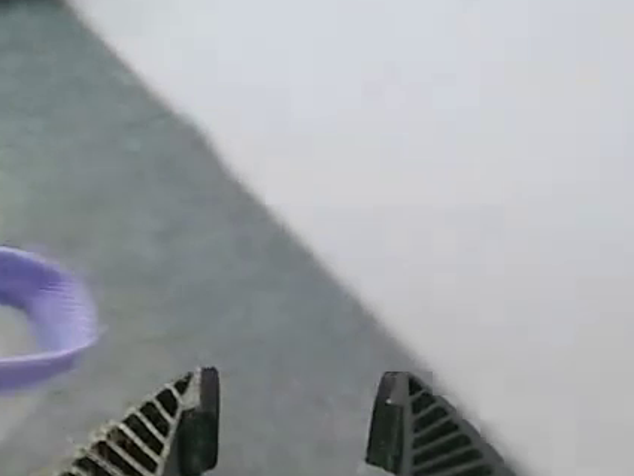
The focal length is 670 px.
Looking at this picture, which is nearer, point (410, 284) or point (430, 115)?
point (430, 115)

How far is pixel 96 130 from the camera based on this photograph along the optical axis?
50.5cm

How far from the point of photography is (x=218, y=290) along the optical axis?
0.474 metres

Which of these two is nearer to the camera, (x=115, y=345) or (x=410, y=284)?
(x=115, y=345)

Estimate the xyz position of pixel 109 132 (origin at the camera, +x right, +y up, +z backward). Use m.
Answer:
(-0.158, 0.081, -0.511)

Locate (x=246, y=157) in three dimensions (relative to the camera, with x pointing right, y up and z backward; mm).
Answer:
(-56, 64, -537)

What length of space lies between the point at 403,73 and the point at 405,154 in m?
0.053

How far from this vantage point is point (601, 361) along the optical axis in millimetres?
443

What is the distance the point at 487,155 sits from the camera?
1.399ft

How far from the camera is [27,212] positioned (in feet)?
1.430

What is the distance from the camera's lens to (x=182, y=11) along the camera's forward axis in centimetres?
51.1

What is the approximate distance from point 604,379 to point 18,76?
1.525 feet

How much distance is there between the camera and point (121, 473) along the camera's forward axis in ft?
0.303

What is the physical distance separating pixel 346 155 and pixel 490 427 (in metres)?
0.234

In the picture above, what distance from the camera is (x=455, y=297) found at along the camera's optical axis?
0.483 m

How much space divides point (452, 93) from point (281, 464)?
0.254 meters

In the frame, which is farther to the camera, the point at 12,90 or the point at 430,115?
the point at 12,90

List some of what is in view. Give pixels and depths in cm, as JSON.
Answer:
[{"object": "pale wall", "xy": [460, 97], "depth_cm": 42.1}, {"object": "purple strap", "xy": [17, 300], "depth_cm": 17.9}]
